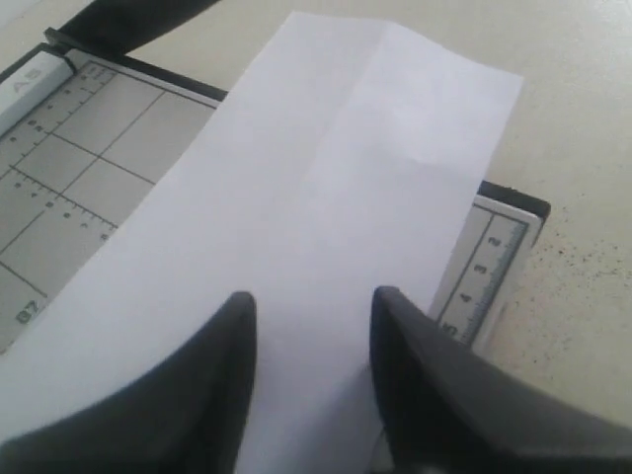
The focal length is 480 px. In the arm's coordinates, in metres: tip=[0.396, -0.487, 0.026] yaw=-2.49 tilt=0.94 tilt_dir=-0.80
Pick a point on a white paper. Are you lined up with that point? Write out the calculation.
White paper: at (326, 197)
Where the gripper would land, going straight down: (324, 350)
Gap right in the picture: about 0.000 m
Gap up in the picture: about 0.051 m
Picture right, in the arm's axes = (cos(yaw), sin(yaw)) = (cos(-2.49), sin(-2.49)) = (-0.795, -0.606)
Picture up, in the arm's axes = (-sin(yaw), cos(yaw)) = (0.606, -0.795)
Move = gap right * picture right + gap up * picture up = 0.000 * (-0.795, -0.606) + 0.051 * (0.606, -0.795) = (0.031, -0.041) m
Target = tip + move = (0.396, -0.487) + (0.031, -0.041) = (0.427, -0.528) m
Distance to move = sqrt(0.031^2 + (-0.041)^2) = 0.051 m
Lined up (within 0.02 m)? 0.051 >= 0.02, so no
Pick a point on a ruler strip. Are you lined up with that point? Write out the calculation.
Ruler strip: at (484, 277)
Where the gripper would land, going straight down: (324, 350)
Gap right in the picture: about 0.044 m
Gap up in the picture: about 0.022 m
Picture right, in the arm's axes = (cos(yaw), sin(yaw)) = (cos(-2.49), sin(-2.49)) = (-0.795, -0.606)
Picture up, in the arm's axes = (-sin(yaw), cos(yaw)) = (0.606, -0.795)
Move = gap right * picture right + gap up * picture up = 0.044 * (-0.795, -0.606) + 0.022 * (0.606, -0.795) = (-0.022, -0.044) m
Target = tip + move = (0.396, -0.487) + (-0.022, -0.044) = (0.374, -0.531) m
Distance to move = sqrt((-0.022)^2 + (-0.044)^2) = 0.049 m
Lined up (within 0.02 m)? 0.049 >= 0.02, so no
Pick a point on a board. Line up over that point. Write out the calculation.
Board: at (90, 148)
Where the gripper would land, going straight down: (324, 350)
Gap right in the picture: about -0.094 m
Gap up in the picture: about 0.089 m
Picture right, in the arm's axes = (cos(yaw), sin(yaw)) = (cos(-2.49), sin(-2.49)) = (-0.795, -0.606)
Picture up, in the arm's axes = (-sin(yaw), cos(yaw)) = (0.606, -0.795)
Move = gap right * picture right + gap up * picture up = -0.094 * (-0.795, -0.606) + 0.089 * (0.606, -0.795) = (0.129, -0.014) m
Target = tip + move = (0.396, -0.487) + (0.129, -0.014) = (0.525, -0.501) m
Distance to move = sqrt(0.129^2 + (-0.014)^2) = 0.130 m
Lined up before the move (within 0.02 m)? 0.130 >= 0.02, so no
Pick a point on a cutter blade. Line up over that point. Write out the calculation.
Cutter blade: at (139, 15)
Where the gripper would land, going straight down: (324, 350)
Gap right in the picture: about -0.067 m
Gap up in the picture: about 0.127 m
Picture right, in the arm's axes = (cos(yaw), sin(yaw)) = (cos(-2.49), sin(-2.49)) = (-0.795, -0.606)
Picture up, in the arm's axes = (-sin(yaw), cos(yaw)) = (0.606, -0.795)
Move = gap right * picture right + gap up * picture up = -0.067 * (-0.795, -0.606) + 0.127 * (0.606, -0.795) = (0.130, -0.060) m
Target = tip + move = (0.396, -0.487) + (0.130, -0.060) = (0.526, -0.547) m
Distance to move = sqrt(0.130^2 + (-0.060)^2) = 0.143 m
Lined up before the move (within 0.02 m)? 0.143 >= 0.02, so no
